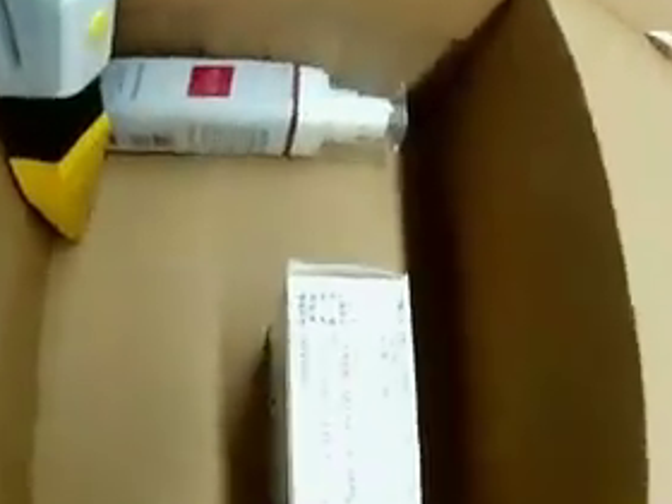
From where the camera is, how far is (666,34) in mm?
158

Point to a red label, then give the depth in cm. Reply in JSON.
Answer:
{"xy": [210, 80], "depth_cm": 16.8}

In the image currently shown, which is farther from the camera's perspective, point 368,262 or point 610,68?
point 368,262

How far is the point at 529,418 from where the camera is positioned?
12.7 cm

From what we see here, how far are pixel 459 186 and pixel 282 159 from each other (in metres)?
0.068

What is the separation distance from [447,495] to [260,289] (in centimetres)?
9.8

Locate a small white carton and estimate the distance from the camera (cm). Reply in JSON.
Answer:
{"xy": [346, 498], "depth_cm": 9.6}

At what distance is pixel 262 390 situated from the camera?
0.533 ft

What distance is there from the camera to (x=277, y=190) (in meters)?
0.190

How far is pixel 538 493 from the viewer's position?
11.6 centimetres

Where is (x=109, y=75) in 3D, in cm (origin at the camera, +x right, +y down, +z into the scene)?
(-8.0, -6.6, 16.2)

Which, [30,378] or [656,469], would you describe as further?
[30,378]

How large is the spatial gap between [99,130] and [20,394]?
0.088 metres

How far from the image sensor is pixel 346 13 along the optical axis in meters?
0.159

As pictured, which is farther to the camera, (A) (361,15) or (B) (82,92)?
(A) (361,15)

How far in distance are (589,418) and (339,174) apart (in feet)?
0.428

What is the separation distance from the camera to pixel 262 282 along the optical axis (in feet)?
0.577

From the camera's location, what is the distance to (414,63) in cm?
18.1

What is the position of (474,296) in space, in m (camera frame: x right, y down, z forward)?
(0.047, 0.014, 0.166)
